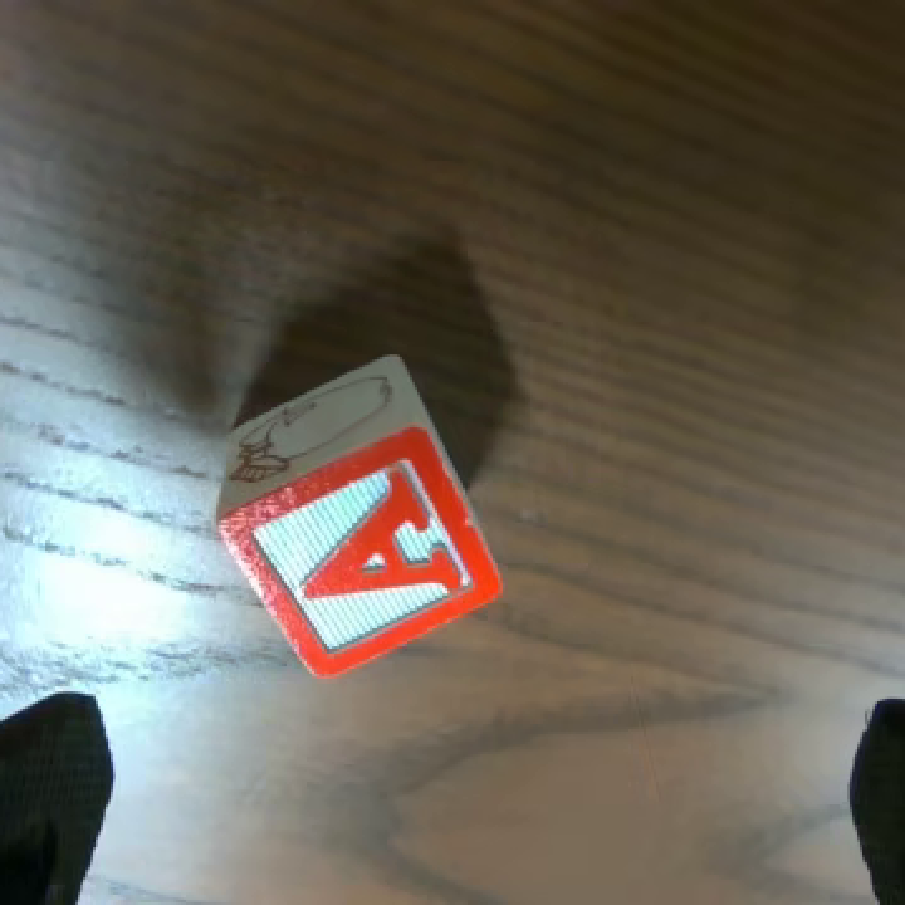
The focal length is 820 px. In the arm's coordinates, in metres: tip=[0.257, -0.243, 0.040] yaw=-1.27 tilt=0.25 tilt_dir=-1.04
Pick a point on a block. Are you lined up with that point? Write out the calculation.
Block: pixel (353, 539)
Spot straight below the gripper: (429, 632)
Error right in the image ≈ -0.010 m
Error up in the image ≈ 0.016 m
Image right, in the arm's axes = (cos(yaw), sin(yaw)) = (cos(-1.27), sin(-1.27)) = (0.296, -0.955)
Image up, in the arm's axes = (-sin(yaw), cos(yaw)) = (0.955, 0.296)
Move = error right × image right + error up × image up = -0.010 × (0.296, -0.955) + 0.016 × (0.955, 0.296) = (0.012, 0.014) m
Goal = tip + move = (0.257, -0.243) + (0.012, 0.014) = (0.269, -0.229) m
Length of the move = √(0.012² + 0.014²) = 0.018 m
Lined up (within 0.02 m)? 0.018 < 0.02, so yes
